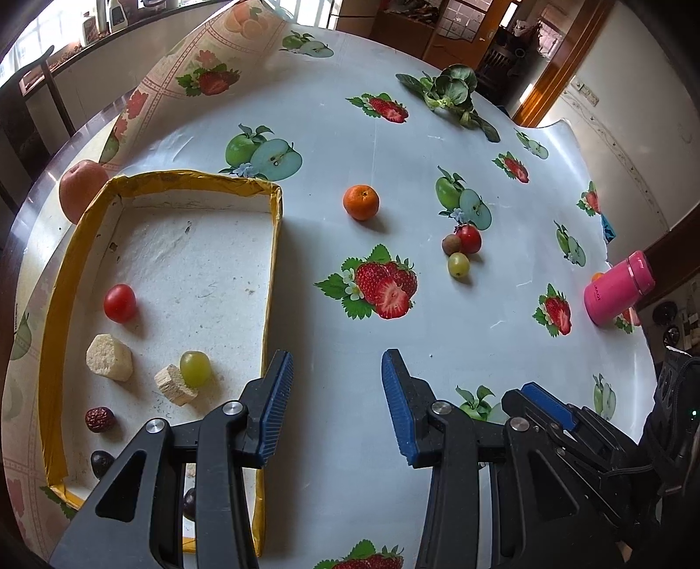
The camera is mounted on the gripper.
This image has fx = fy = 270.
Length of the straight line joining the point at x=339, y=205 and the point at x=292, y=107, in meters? about 0.160 m
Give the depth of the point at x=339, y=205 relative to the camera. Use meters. about 0.269 m
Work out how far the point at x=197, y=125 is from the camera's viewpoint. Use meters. about 0.265 m
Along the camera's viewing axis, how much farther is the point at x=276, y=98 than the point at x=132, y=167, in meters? about 0.049 m
